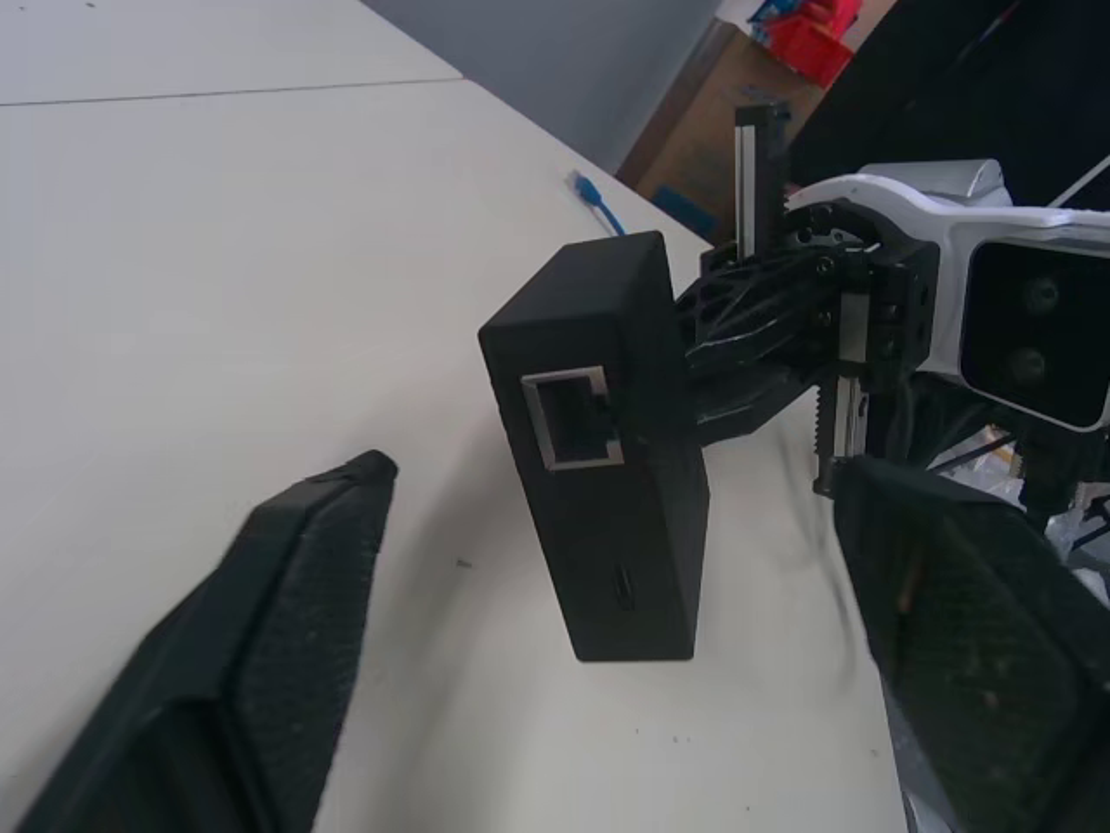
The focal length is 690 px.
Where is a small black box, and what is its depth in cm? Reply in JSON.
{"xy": [583, 347], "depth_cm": 9.3}
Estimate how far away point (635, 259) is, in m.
0.116
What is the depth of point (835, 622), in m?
0.294
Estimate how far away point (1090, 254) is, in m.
0.137
